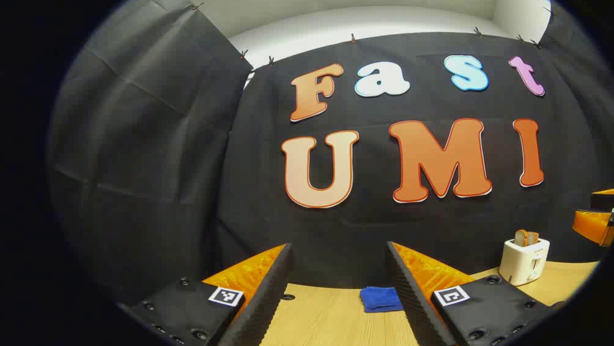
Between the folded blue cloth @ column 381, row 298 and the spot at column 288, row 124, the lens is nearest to the folded blue cloth @ column 381, row 298.
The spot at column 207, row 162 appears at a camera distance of 78.4 cm.
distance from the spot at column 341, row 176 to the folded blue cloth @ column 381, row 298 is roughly 51.3 cm
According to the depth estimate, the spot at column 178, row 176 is 62.8 cm from the camera.
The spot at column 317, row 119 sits 80.5 cm from the camera.
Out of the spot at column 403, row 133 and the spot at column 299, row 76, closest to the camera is the spot at column 403, row 133.
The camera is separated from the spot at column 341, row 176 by 71.2 cm.
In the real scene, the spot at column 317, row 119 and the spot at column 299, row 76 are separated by 34.0 cm, point to point.
